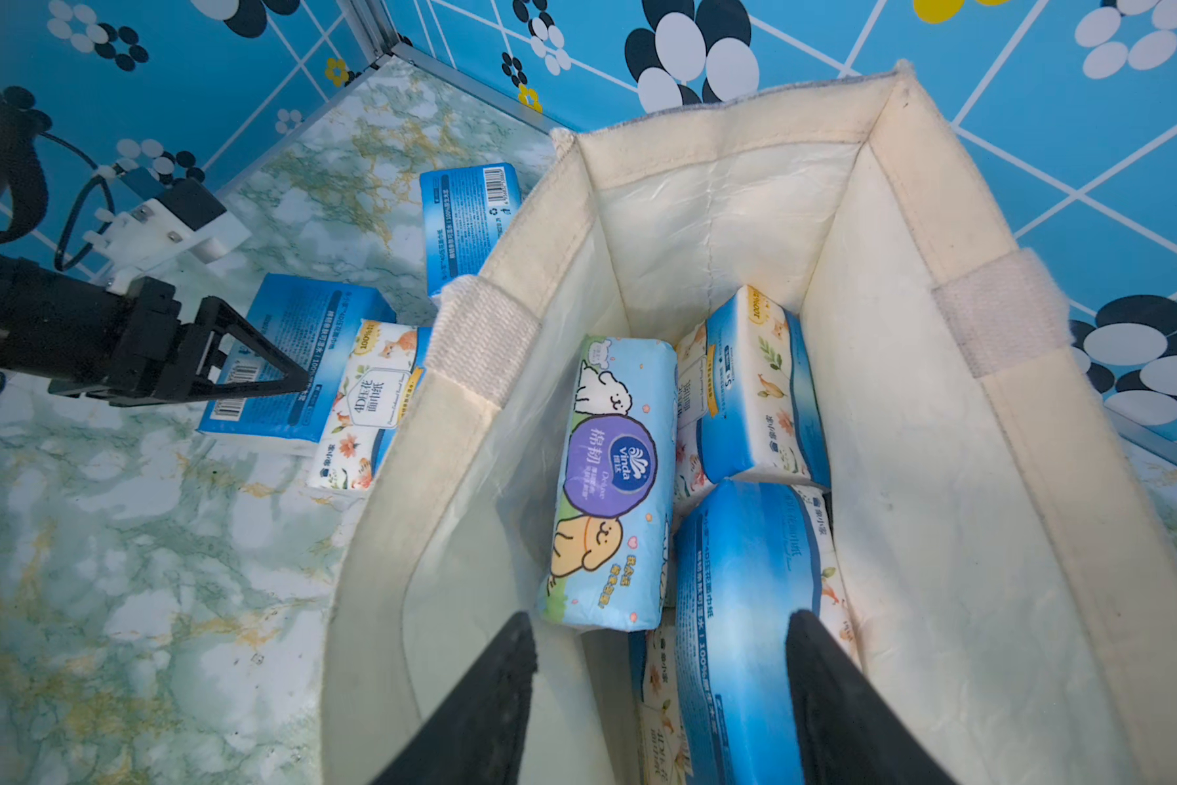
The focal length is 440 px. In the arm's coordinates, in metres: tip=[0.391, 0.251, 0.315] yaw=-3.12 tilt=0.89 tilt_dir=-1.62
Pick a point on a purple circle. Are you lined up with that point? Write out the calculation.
Purple circle: pixel (613, 478)
Going straight down, the gripper lands at: (634, 620)
Gap right in the image: about -0.010 m
Gap up in the image: about 0.049 m
Image right, in the arm's axes = (cos(yaw), sin(yaw)) = (cos(-3.12), sin(-3.12)) = (-1.000, -0.022)
Image up, in the arm's axes = (-sin(yaw), cos(yaw)) = (0.022, -1.000)
Move = gap right * image right + gap up * image up = -0.010 * (-1.000, -0.022) + 0.049 * (0.022, -1.000) = (0.011, -0.049) m
Target = tip + move = (0.391, 0.251) + (0.011, -0.049) = (0.402, 0.202) m
Distance to move = sqrt(0.011^2 + (-0.049)^2) = 0.050 m
Lined up (within 0.02 m)? 0.050 >= 0.02, so no
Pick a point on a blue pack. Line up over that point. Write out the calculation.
Blue pack: pixel (745, 614)
Going straight down, the gripper lands at: (634, 620)
Gap right in the image: about 0.050 m
Gap up in the image: about 0.001 m
Image right, in the arm's axes = (cos(yaw), sin(yaw)) = (cos(-3.12), sin(-3.12)) = (-1.000, -0.022)
Image up, in the arm's axes = (-sin(yaw), cos(yaw)) = (0.022, -1.000)
Move = gap right * image right + gap up * image up = 0.050 * (-1.000, -0.022) + 0.001 * (0.022, -1.000) = (-0.050, -0.002) m
Target = tip + move = (0.391, 0.251) + (-0.050, -0.002) = (0.341, 0.249) m
Distance to move = sqrt((-0.050)^2 + (-0.002)^2) = 0.050 m
Lined up already (within 0.02 m)? 0.050 >= 0.02, so no
